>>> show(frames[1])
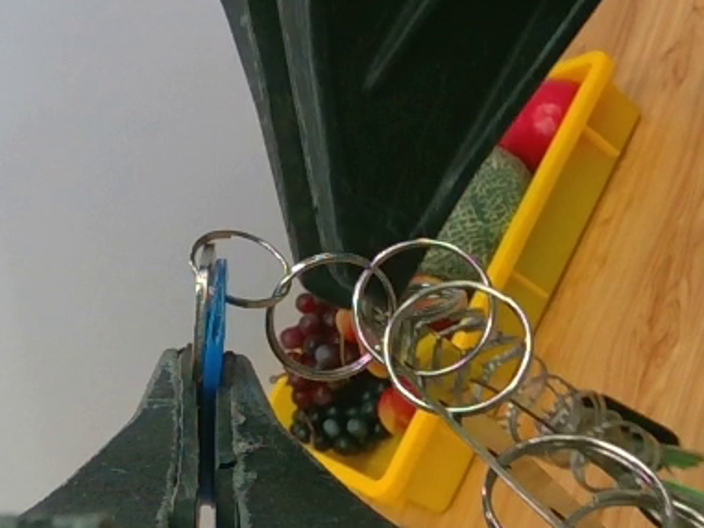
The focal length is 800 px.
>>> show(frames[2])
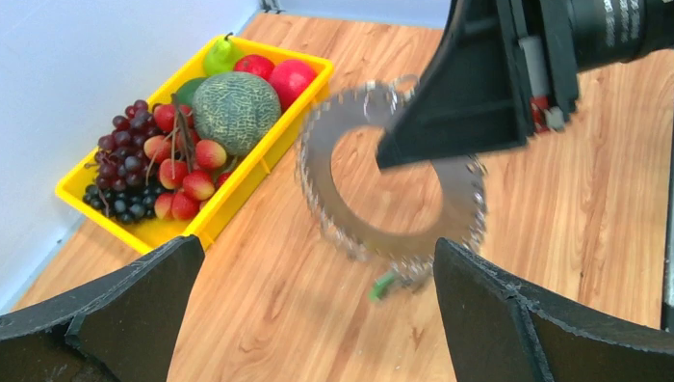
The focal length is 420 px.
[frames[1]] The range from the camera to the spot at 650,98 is 26.2 in.
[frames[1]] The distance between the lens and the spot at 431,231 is 5.6 in.
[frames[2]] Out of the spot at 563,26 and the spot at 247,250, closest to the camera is the spot at 563,26.
